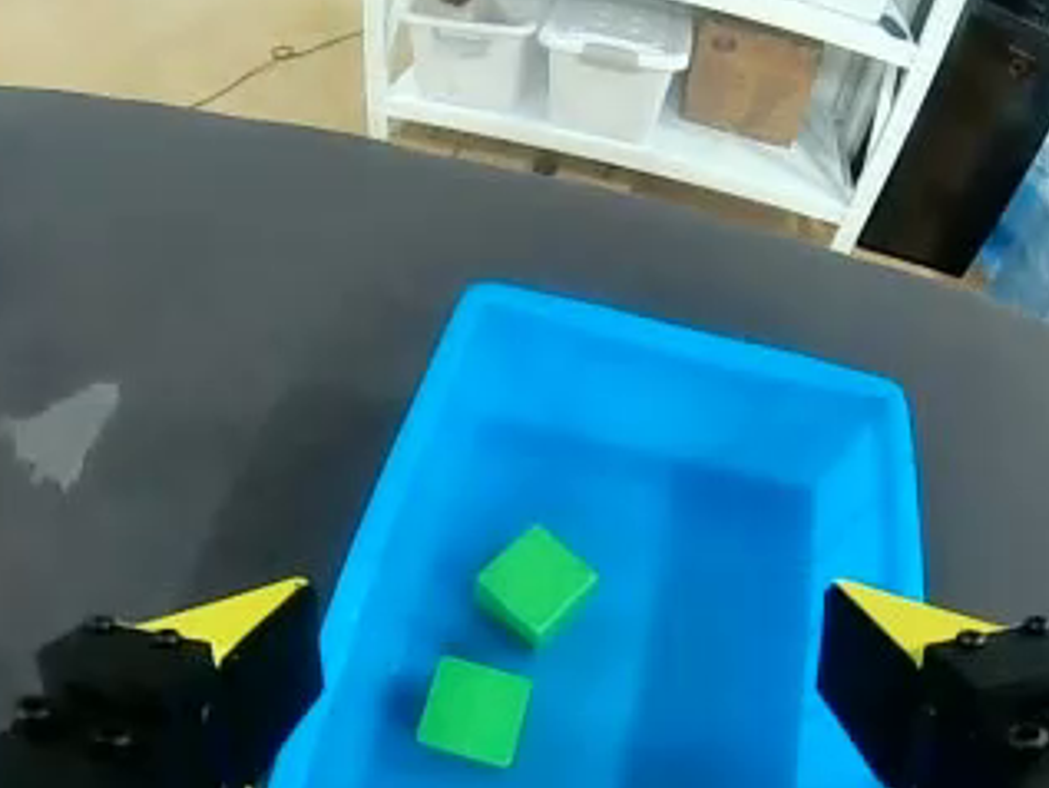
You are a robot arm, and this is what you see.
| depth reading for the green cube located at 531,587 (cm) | 22.8 |
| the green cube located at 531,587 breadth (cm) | 3.2 |
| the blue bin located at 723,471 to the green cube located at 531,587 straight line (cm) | 10.1 |
